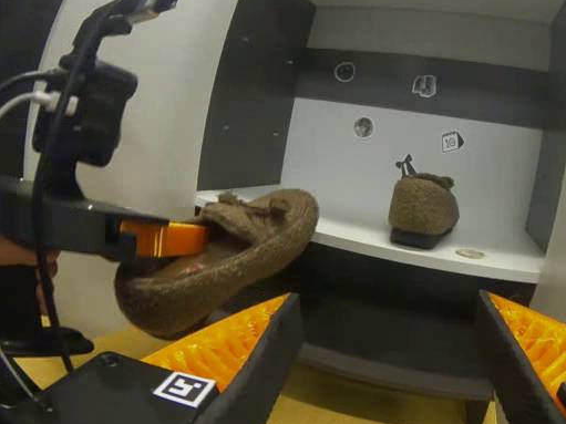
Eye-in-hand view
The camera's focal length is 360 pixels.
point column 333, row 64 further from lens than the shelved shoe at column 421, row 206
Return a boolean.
true
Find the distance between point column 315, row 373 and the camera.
The depth is 53.7cm.
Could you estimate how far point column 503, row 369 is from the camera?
9.2cm or so.
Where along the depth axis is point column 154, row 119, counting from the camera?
It's about 41.4cm away.
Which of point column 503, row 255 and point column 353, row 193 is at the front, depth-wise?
That would be point column 503, row 255.
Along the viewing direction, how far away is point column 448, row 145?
It's about 58.2cm away.
